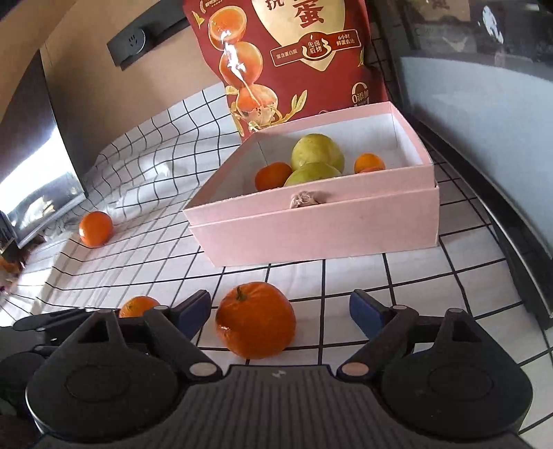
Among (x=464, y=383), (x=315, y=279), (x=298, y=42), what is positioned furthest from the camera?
(x=298, y=42)

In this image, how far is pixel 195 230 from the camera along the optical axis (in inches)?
8.50

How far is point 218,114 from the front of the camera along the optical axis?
18.03 inches

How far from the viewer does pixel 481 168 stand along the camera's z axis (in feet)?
0.506

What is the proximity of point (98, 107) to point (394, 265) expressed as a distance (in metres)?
0.693

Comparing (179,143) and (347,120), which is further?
(179,143)

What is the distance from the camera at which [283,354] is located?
0.150 m

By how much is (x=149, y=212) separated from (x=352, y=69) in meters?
0.432

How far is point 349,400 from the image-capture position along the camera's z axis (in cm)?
4.5

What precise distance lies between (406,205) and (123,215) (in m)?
0.546

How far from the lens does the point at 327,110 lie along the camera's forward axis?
1.025 ft

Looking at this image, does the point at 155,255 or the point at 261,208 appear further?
the point at 155,255

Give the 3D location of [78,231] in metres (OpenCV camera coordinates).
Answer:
(-0.457, -0.003, 0.453)

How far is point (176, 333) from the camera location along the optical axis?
0.237 feet

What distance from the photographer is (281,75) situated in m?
0.300

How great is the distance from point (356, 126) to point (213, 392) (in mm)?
332

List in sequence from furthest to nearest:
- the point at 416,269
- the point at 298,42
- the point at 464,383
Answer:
the point at 298,42
the point at 416,269
the point at 464,383

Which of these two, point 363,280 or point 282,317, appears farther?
point 363,280

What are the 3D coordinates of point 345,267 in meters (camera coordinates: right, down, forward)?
(0.049, 0.026, 0.190)

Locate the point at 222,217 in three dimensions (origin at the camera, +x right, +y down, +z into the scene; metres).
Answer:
(-0.046, -0.012, 0.200)

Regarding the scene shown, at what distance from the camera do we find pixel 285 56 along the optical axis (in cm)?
28.2

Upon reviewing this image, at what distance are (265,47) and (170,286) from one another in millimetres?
321

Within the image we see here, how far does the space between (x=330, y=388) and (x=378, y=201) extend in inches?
5.22
